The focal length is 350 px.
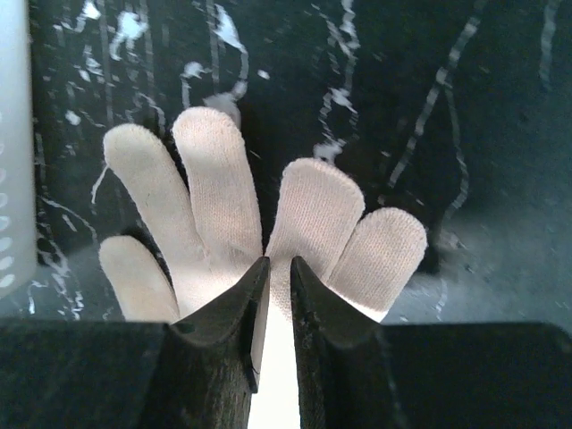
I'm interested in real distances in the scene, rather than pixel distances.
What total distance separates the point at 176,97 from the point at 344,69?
6.7 centimetres

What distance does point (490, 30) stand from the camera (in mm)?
95

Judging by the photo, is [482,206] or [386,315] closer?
[482,206]

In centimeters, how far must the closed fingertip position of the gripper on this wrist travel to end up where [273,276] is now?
0.7

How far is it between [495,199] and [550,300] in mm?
43

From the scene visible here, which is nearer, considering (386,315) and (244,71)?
(244,71)

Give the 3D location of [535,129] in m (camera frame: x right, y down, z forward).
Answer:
(0.073, -0.026, 0.101)

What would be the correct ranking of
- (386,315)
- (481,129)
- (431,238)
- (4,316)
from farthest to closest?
(4,316) → (386,315) → (431,238) → (481,129)

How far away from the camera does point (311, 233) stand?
138 mm

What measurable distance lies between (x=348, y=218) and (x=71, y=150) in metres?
0.139

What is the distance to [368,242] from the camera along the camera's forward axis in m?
0.131

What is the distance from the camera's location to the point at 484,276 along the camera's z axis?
0.413 feet

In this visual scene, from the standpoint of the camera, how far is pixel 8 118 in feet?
0.508

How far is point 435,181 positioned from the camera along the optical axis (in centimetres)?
11.7

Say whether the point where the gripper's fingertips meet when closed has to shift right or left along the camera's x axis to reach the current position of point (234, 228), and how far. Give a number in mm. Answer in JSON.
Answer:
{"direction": "left", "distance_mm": 19}

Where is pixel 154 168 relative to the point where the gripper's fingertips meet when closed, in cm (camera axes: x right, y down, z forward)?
(-5.4, -4.1, 0.1)

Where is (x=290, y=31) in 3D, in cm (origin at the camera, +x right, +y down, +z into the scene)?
(0.1, -6.0, 11.2)

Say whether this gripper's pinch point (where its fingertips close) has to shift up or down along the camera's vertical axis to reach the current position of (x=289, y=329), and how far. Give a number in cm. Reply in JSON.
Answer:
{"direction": "down", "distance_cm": 3.1}

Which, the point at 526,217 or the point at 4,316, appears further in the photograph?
the point at 4,316

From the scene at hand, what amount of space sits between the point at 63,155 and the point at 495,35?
0.615ft

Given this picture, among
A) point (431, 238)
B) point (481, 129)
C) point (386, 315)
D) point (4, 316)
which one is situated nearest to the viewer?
point (481, 129)

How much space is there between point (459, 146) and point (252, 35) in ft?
0.252

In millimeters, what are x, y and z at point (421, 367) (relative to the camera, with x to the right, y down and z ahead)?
(12, 13, 31)

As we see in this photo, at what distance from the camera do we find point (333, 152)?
125 millimetres

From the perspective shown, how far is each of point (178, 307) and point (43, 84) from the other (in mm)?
124

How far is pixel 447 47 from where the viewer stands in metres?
0.100

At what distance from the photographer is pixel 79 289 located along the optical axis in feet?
0.731
